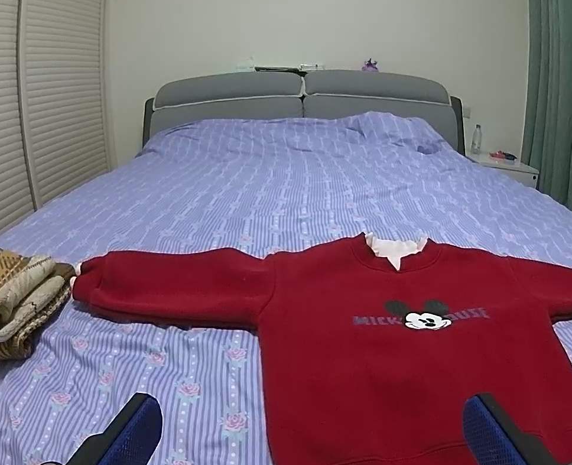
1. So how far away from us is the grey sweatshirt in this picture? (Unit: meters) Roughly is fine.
not found
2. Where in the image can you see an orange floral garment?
not in the image
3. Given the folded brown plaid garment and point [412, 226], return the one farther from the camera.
point [412, 226]
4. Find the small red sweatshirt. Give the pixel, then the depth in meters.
[376, 358], 0.33 meters
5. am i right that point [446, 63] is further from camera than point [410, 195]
yes
